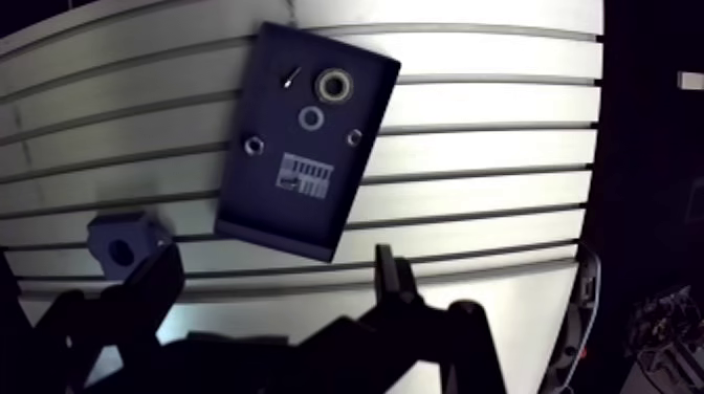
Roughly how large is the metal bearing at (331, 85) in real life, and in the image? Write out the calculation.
True size: about 3.4 cm
Edges: (315, 85), (353, 85)
Size in pixels = 353 - 315 = 38 px
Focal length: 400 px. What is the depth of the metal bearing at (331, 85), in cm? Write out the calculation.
Depth = focal length * true size / size in pixels = 400 * 3.4 / 38 = 35.8 cm
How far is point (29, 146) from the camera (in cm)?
36.4
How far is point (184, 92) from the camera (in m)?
0.36
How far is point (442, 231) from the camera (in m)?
0.43
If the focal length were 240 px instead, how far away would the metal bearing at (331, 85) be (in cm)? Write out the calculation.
Depth = focal length * true size / size in pixels = 240 * 3.4 / 38 = 21.5 cm
